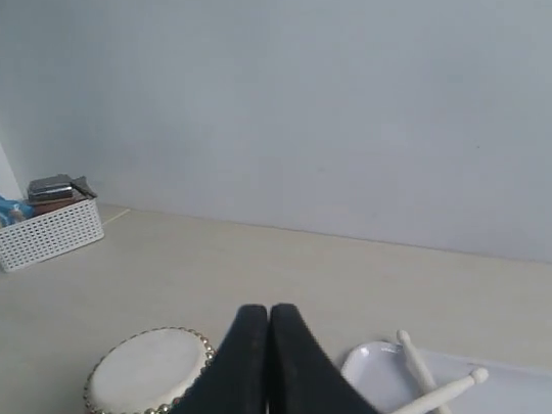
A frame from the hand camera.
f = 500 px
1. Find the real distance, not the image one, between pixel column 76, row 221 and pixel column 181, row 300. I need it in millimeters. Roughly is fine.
363 mm
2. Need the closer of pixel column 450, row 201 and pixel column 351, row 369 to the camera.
pixel column 351, row 369
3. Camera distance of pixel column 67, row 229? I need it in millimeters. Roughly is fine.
998 mm
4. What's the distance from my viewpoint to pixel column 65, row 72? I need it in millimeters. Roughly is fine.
1041 mm
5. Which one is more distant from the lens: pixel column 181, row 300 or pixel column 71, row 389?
pixel column 181, row 300
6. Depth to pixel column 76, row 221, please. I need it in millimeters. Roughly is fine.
1002 mm
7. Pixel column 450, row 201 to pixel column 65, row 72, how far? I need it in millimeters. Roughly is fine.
802 mm
